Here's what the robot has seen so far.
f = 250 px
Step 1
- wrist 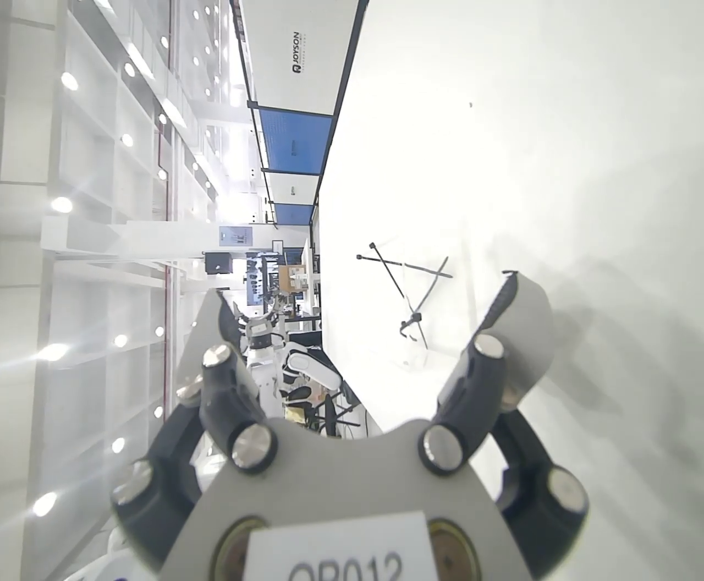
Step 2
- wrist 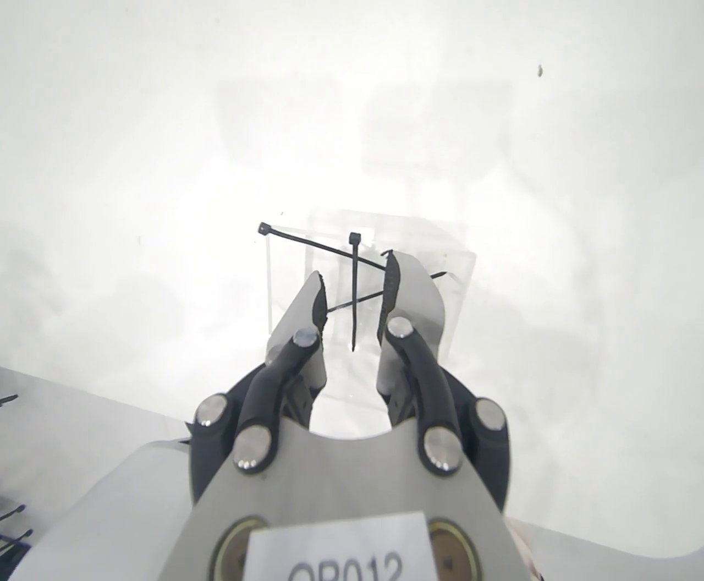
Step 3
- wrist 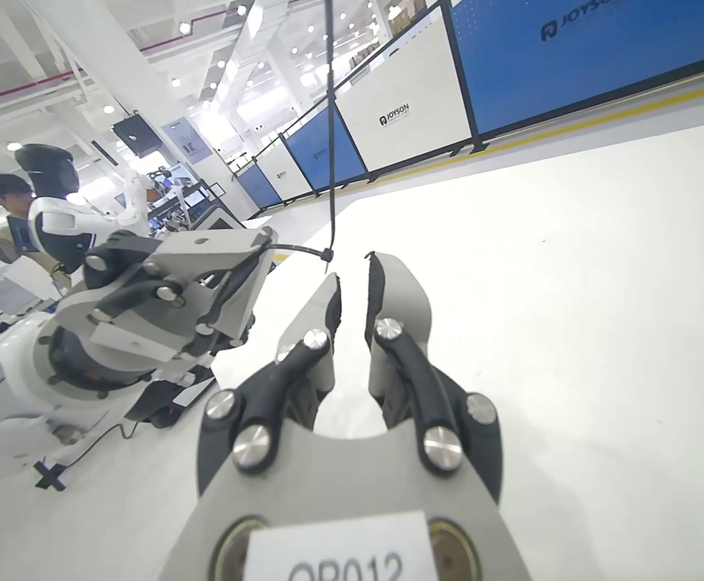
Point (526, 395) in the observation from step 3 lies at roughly 0.2 m from the camera.
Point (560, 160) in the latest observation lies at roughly 0.4 m from the camera.
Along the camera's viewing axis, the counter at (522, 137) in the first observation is 0.1 m out.
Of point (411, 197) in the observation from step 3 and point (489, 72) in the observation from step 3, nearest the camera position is point (411, 197) in the observation from step 3.
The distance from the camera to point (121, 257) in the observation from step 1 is 3.2 m.
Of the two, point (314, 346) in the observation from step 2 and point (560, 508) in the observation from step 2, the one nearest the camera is point (314, 346) in the observation from step 2.
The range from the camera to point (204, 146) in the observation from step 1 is 4.7 m.
